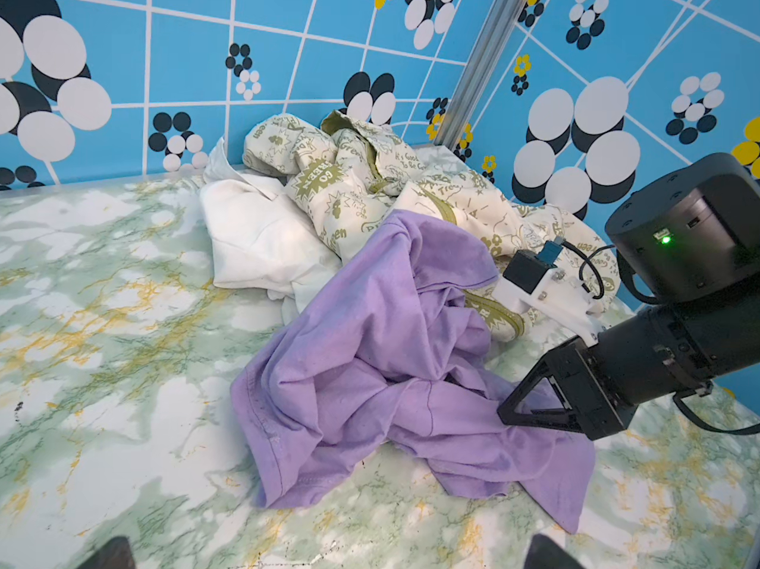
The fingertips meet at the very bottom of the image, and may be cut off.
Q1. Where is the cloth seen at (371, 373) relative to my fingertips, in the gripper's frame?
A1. right 4.2 cm, down 9.7 cm, forward 22.5 cm

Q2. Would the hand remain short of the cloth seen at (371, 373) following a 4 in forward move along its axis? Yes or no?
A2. yes

